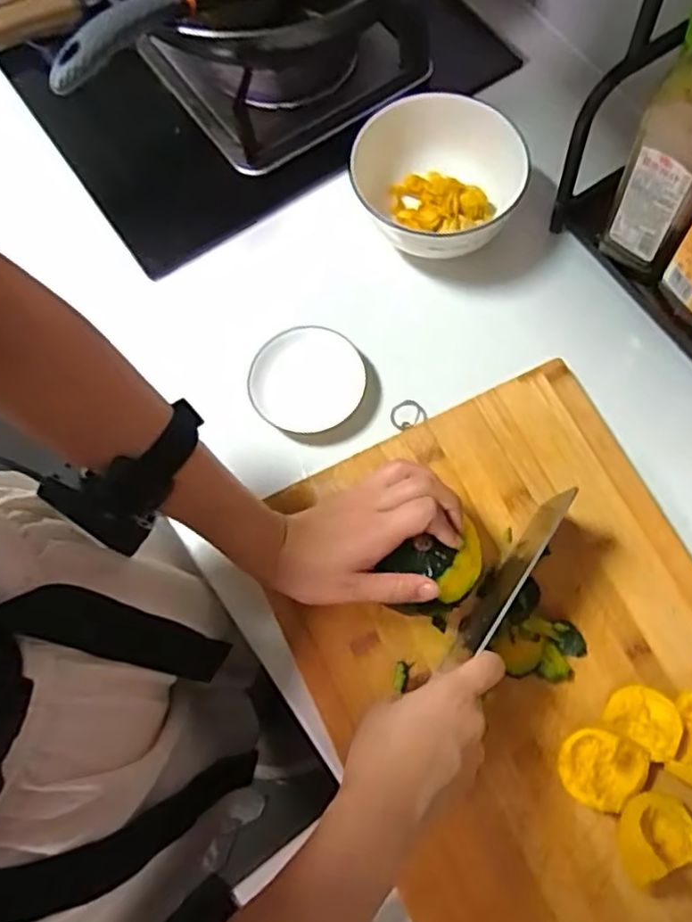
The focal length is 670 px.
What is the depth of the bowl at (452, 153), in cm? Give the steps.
Edges: (349, 176), (530, 176)
Actual size ≈ 16.3 cm
Size in the image = 530 - 349 = 181 px
Distance = focal length × actual size / size in the image = 670 × 16.3 / 181 = 60.3 cm
